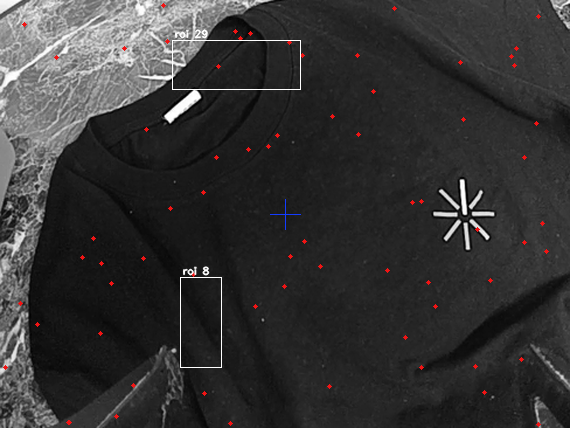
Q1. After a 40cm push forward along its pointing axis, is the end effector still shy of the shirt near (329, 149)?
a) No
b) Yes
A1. a

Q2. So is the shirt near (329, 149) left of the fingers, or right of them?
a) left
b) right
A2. a

